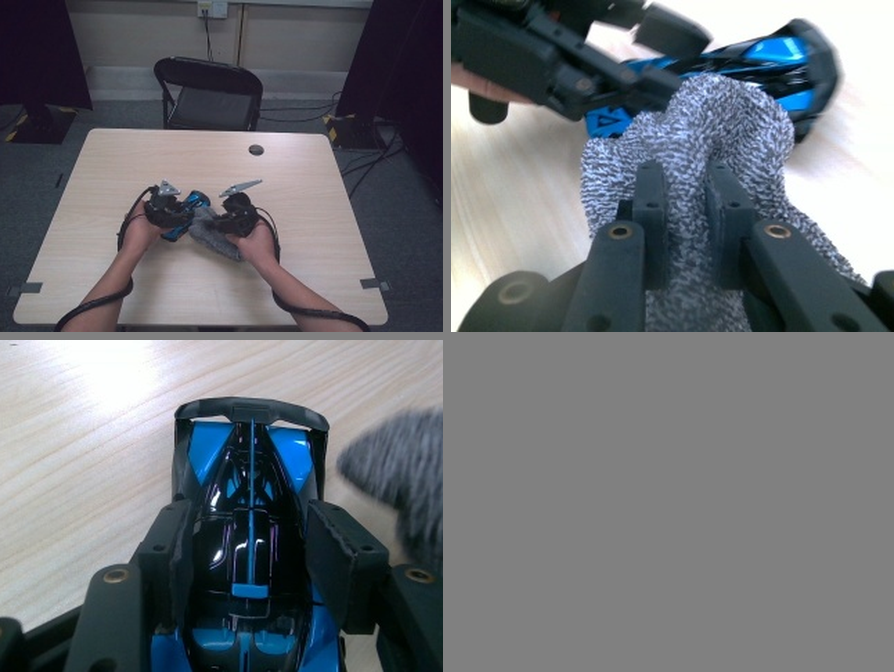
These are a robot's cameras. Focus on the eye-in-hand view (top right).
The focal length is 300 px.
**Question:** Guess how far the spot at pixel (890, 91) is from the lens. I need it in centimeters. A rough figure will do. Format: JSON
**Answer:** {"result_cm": 18}

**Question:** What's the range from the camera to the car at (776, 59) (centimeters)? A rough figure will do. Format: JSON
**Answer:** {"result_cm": 17}

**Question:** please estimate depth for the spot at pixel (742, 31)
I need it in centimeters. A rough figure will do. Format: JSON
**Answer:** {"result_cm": 22}

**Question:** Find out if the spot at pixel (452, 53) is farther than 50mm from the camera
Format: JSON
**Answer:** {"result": true}

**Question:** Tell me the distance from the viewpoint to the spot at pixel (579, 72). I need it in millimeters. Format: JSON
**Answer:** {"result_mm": 118}

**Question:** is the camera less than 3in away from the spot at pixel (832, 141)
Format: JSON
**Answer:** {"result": false}

